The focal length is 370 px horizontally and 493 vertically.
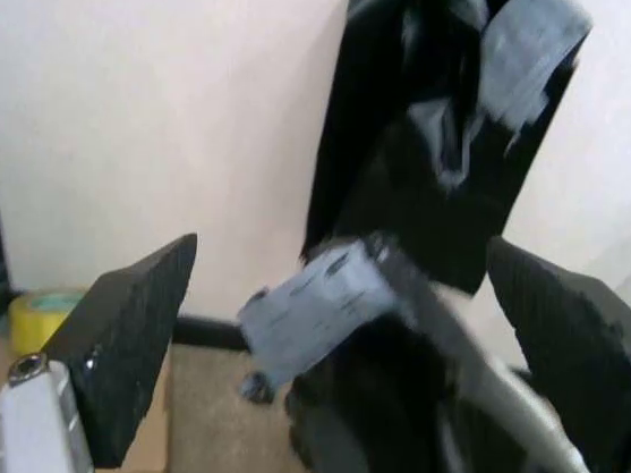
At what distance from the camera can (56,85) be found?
483 mm

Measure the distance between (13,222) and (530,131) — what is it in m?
0.752

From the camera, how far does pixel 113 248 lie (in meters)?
0.583

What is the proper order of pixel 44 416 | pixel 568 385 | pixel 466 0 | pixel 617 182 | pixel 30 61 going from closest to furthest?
pixel 44 416 < pixel 568 385 < pixel 466 0 < pixel 30 61 < pixel 617 182

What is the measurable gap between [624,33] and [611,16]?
3.3 cm

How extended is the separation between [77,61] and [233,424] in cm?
45.5

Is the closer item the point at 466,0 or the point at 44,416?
the point at 44,416

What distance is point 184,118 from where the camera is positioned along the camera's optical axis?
51.7cm

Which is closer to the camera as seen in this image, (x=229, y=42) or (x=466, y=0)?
(x=466, y=0)

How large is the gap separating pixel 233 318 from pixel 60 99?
1.185ft

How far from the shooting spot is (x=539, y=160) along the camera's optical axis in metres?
0.594

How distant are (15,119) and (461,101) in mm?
572

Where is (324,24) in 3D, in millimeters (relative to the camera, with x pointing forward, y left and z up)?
(487, -13, 209)

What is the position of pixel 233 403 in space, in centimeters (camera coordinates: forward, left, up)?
(61.9, 13.8, -21.4)

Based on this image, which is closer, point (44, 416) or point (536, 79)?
point (44, 416)

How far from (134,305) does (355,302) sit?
223 mm

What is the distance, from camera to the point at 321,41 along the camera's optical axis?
495 mm

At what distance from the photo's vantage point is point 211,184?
0.558 meters

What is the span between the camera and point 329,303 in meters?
0.295

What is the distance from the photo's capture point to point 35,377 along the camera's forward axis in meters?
0.066

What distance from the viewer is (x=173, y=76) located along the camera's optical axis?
0.493 m

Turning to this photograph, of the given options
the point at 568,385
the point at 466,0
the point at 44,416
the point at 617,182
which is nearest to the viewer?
the point at 44,416

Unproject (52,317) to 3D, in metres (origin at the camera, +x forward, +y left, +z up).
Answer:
(0.501, 0.365, -0.084)
